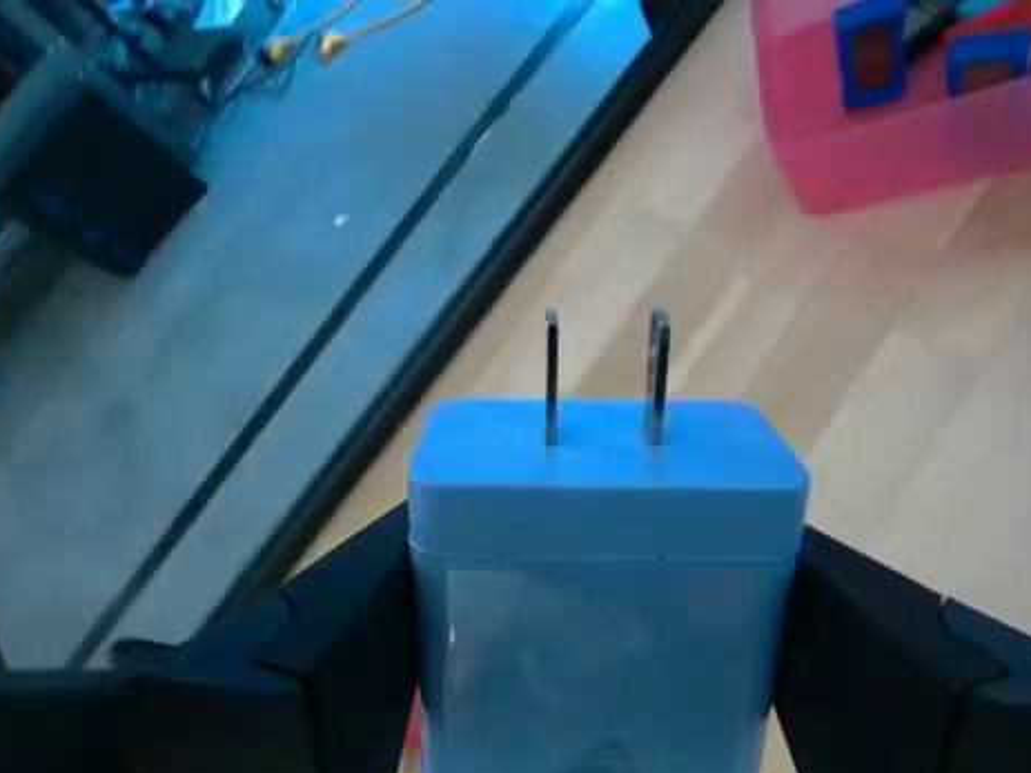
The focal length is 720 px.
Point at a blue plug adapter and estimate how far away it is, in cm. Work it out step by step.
Pixel: (602, 555)
Edge pixels: (413, 556), (796, 556)
Size in pixels = 796 - 413 = 383 px
Physical size ≈ 4.3 cm
Depth = focal length × physical size / size in pixels = 720 × 4.3 / 383 = 8.1 cm
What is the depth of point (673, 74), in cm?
53.4
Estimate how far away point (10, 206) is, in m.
2.31
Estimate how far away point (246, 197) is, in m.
2.47
